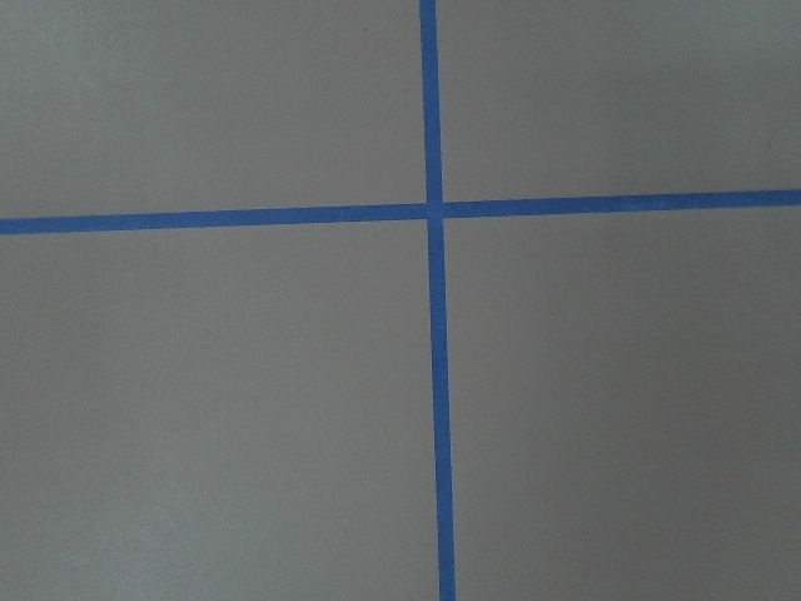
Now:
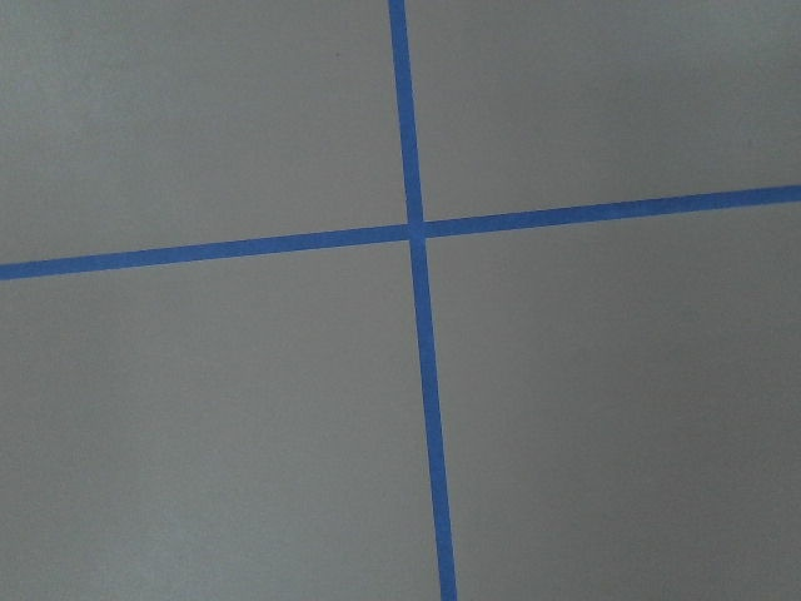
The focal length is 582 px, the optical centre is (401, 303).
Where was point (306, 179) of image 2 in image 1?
[326, 152]
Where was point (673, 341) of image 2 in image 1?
[682, 334]
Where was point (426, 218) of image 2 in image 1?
[445, 199]
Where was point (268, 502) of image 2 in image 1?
[270, 474]
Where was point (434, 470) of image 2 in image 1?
[439, 450]
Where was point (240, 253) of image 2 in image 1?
[256, 223]
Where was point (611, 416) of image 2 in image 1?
[616, 405]
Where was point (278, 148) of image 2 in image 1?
[300, 119]
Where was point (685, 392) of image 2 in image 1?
[689, 385]
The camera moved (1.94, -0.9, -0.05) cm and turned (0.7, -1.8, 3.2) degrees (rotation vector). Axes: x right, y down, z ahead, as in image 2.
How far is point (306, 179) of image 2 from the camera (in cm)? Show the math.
Match in image 1: (326, 152)
Lens distortion: small
With the camera's turn undone = (326, 152) rotated by (-0.7, 1.8, -3.2) degrees = (337, 164)
Disparity in x = 337 - 306 = 31 px
Pixels from centre = 337 - 401 = -64 px
Depth = (focal length × move right - pixels from centre × move ahead) / disparity = (582 × 1.94 - (-64) × (-0.05)) / 31 = (1129.08 - 3.2) / 31 = 1125.88 / 31 = 36.3 cm
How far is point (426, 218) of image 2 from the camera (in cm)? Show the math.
Match in image 1: (445, 199)
Lens distortion: small
With the camera's turn undone = (445, 199) rotated by (-0.7, 1.8, -3.2) degrees = (458, 203)
Disparity in x = 458 - 426 = 32 px
Pixels from centre = 458 - 401 = 57 px
Depth = (focal length × move right - pixels from centre × move ahead) / disparity = (582 × 1.94 - 57 × (-0.05)) / 32 = (1129.08 - (-2.85)) / 32 = 1131.93 / 32 = 35.4 cm
